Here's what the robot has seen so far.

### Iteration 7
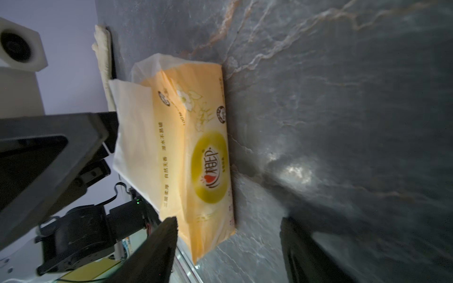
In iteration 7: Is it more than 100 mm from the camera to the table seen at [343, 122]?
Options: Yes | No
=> No
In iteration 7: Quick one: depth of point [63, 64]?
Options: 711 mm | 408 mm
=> 408 mm

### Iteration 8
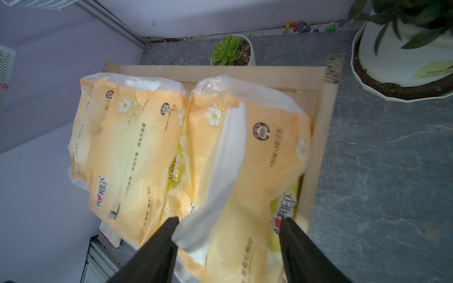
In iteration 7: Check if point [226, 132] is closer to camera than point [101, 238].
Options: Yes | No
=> Yes
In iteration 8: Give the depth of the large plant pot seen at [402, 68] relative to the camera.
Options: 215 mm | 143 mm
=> 215 mm
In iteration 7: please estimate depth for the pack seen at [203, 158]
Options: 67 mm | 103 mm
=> 103 mm
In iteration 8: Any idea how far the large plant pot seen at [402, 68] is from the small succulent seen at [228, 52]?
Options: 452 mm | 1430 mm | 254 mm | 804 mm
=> 254 mm
